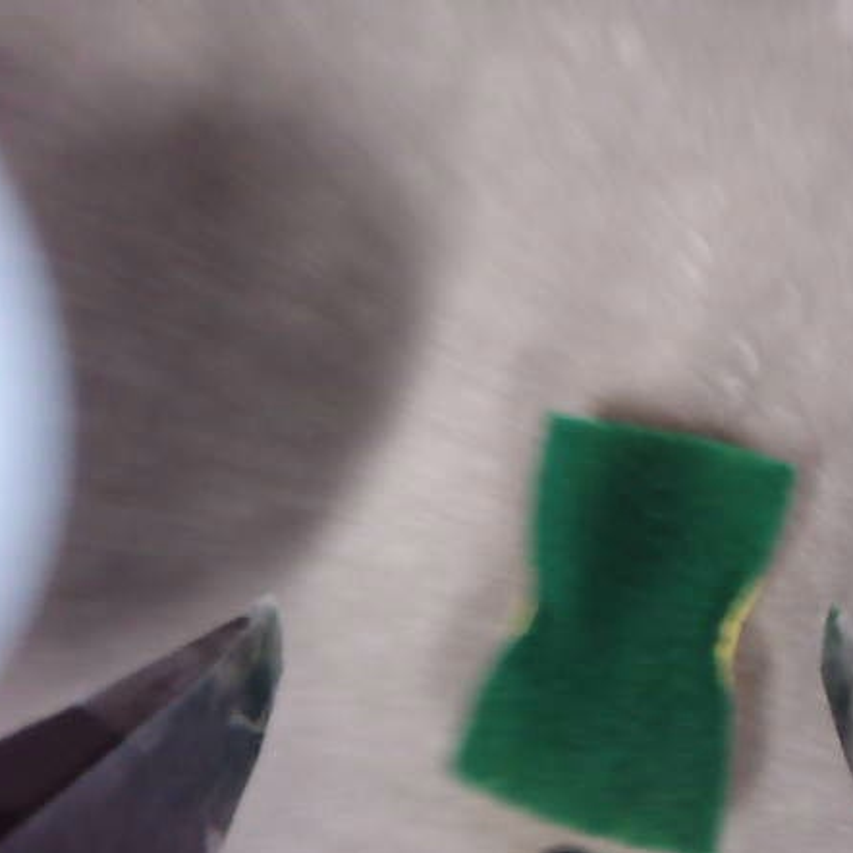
Operator: In the end effector's frame, what displacement reaches the sponge at x=601, y=722?
Robot: The arm brings its fingertips to the sponge at x=601, y=722 by translating the gripper 12 mm right, 62 mm down and 57 mm forward.
